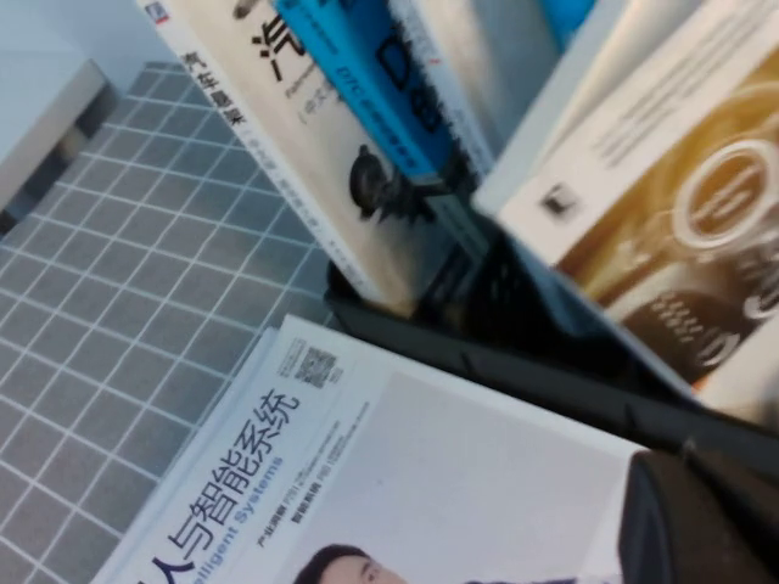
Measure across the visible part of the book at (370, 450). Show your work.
Physical size ≈ 24.9 cm
Edges: (186, 450), (638, 450)
Apparent size = 638 − 186 = 452 px
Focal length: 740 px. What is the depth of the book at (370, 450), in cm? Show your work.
Depth = focal length × physical size / apparent size = 740 × 24.9 / 452 = 40.8 cm
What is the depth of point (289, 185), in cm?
33.5
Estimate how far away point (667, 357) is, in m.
0.279
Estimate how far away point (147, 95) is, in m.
0.750
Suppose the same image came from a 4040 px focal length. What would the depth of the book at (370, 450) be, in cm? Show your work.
Depth = focal length × physical size / apparent size = 4040 × 24.9 / 452 = 222.6 cm
